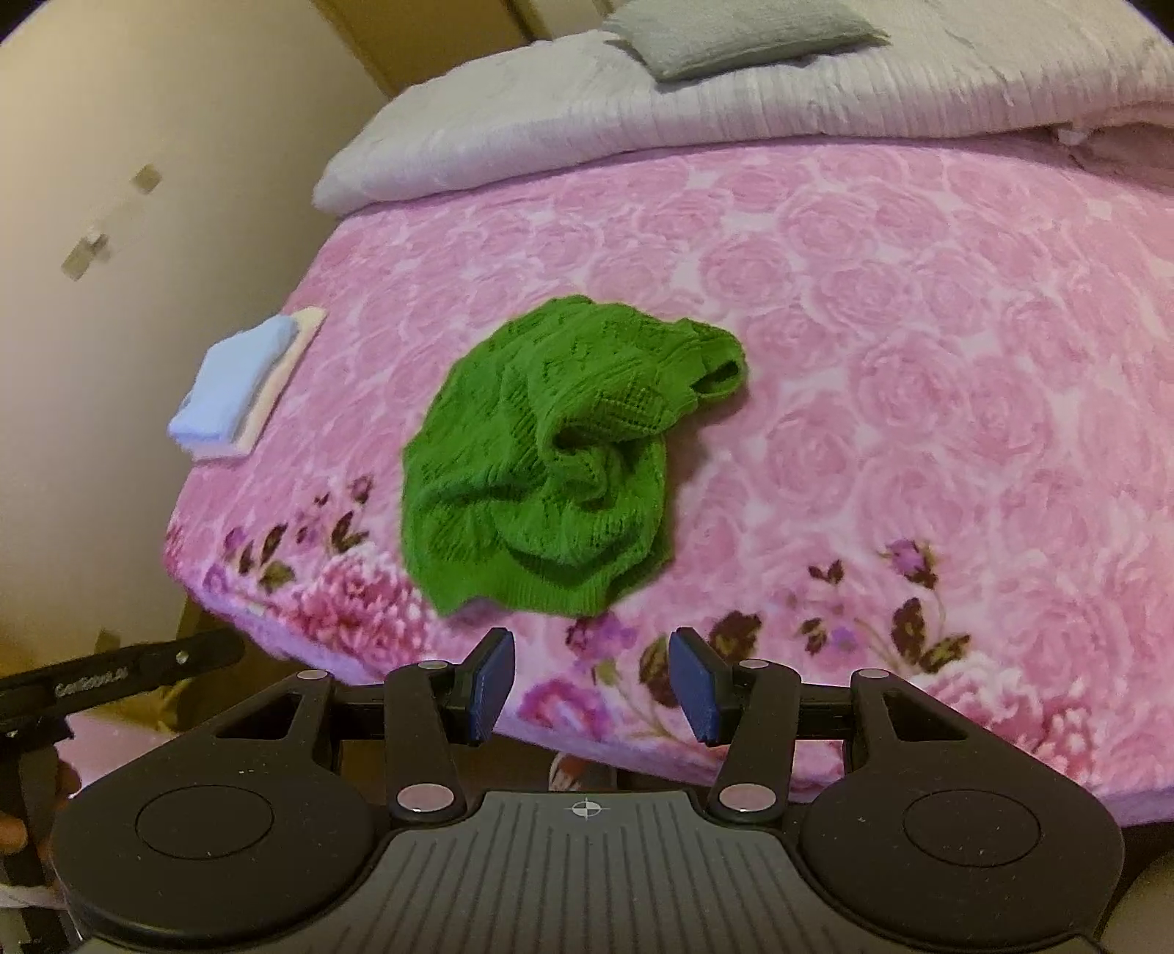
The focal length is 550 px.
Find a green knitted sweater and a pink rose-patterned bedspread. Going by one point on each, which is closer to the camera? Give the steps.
Green knitted sweater: pixel (536, 492), depth ≈ 50.6 cm
Pink rose-patterned bedspread: pixel (935, 485), depth ≈ 38.7 cm
Compare the depths: 38.7 < 50.6
Answer: pink rose-patterned bedspread
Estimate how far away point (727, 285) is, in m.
0.578
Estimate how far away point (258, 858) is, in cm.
4.0
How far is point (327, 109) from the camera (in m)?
1.540
